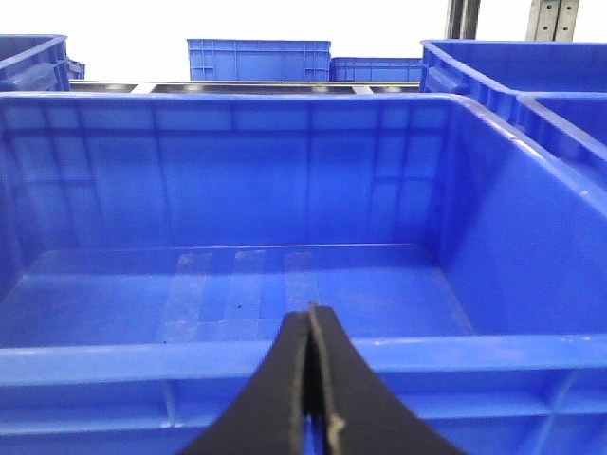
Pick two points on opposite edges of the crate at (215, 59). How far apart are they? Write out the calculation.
Actual span ≈ 43.1 cm
Edges: (189, 59), (329, 61)
Span in the image = √((329 - 189)² + (61 - 59)²) = 140 px
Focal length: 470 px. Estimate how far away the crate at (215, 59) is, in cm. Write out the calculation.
Depth = focal length · actual span / span in the image = 470 · 43.1 / 140 = 144.7 cm
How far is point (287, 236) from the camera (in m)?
0.489
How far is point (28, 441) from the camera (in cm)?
16.2
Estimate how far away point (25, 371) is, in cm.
14.2
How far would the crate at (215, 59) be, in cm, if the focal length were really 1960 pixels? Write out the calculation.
Depth = focal length · actual span / span in the image = 1960 · 43.1 / 140 = 603.4 cm
